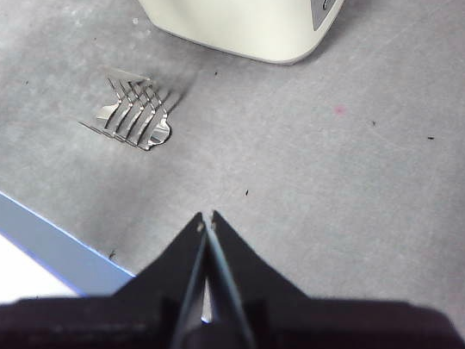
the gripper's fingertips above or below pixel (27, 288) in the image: Above.
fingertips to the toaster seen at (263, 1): 12 inches.
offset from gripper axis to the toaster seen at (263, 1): Right 2 inches, up 3 inches.
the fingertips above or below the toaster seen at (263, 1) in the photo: Below.
